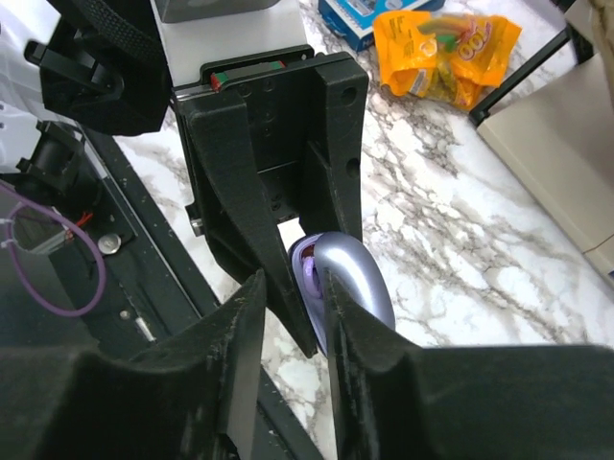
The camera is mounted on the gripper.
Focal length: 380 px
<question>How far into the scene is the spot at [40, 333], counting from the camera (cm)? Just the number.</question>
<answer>47.7</answer>
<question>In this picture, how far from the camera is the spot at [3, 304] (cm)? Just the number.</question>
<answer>48.8</answer>
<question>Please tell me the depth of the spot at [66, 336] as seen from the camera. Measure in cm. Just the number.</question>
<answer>47.7</answer>
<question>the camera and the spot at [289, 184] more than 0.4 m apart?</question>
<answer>No.</answer>
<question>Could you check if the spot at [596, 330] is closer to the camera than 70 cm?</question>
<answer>Yes.</answer>
